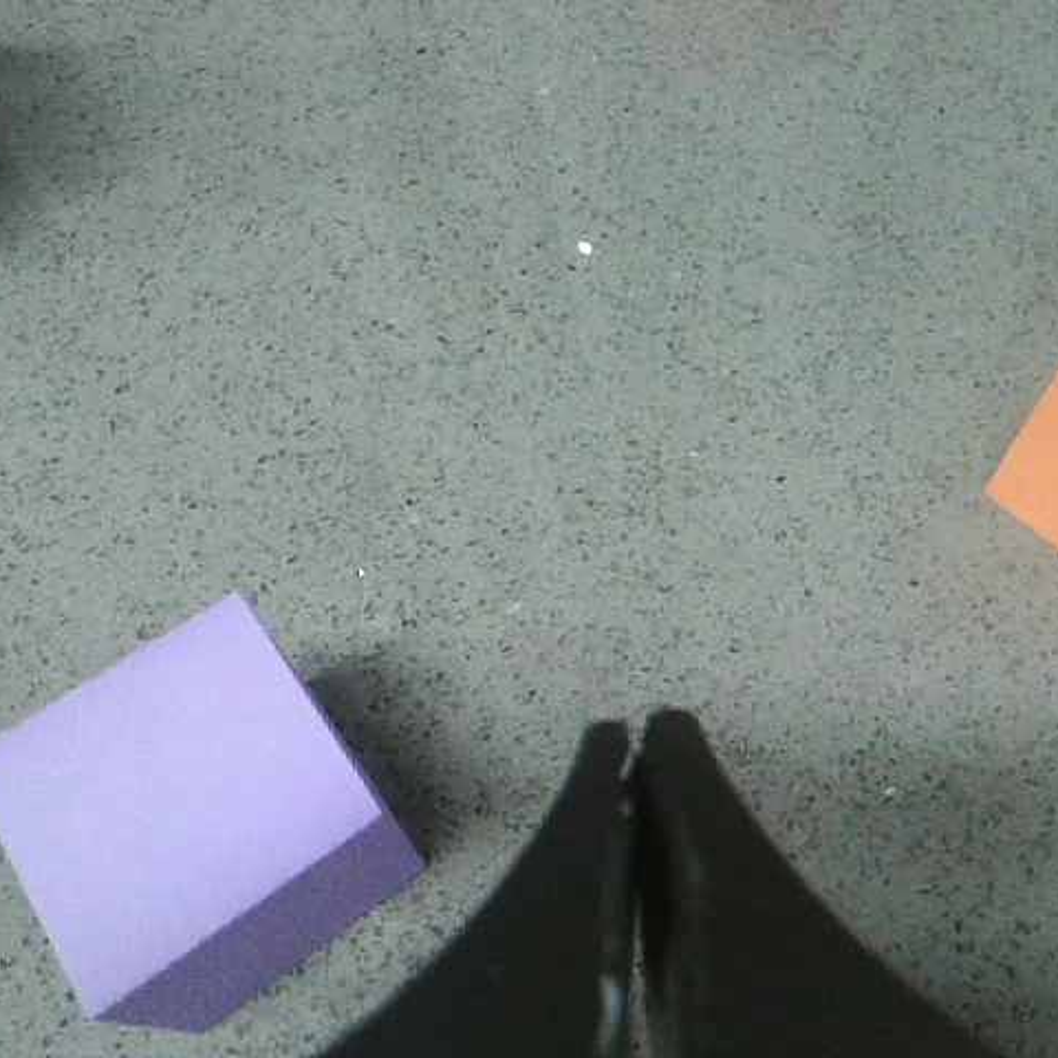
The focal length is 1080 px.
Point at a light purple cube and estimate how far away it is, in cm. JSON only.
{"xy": [192, 827], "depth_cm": 21.2}
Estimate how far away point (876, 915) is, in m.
0.266
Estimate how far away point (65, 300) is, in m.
0.342
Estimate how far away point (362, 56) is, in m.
0.397
